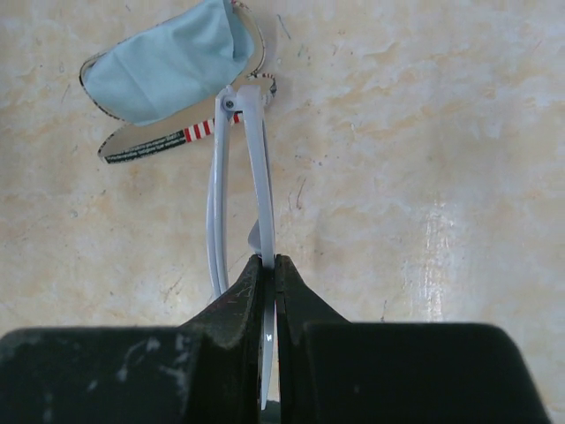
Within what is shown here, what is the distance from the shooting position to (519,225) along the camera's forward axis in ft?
0.853

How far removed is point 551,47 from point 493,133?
0.070 m

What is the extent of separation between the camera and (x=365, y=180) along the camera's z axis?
0.931ft

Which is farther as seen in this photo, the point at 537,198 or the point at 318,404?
the point at 537,198

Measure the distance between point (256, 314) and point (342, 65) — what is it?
252mm

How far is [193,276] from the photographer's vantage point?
0.324 meters

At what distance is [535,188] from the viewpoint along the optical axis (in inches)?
10.08

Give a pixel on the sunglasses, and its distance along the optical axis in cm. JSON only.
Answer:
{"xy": [260, 181], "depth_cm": 11.1}

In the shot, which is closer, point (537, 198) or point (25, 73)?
point (537, 198)

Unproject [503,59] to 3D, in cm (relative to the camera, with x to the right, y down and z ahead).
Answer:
(16.5, -11.6, 25.5)

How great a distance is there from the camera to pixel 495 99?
0.258 metres

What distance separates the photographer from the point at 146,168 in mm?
328

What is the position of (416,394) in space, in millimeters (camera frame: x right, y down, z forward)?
(12, 16, 30)

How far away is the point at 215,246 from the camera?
0.135 m

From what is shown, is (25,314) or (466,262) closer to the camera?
(466,262)

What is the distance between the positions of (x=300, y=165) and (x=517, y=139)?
166 millimetres

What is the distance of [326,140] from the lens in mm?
288

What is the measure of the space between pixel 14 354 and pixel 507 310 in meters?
0.314
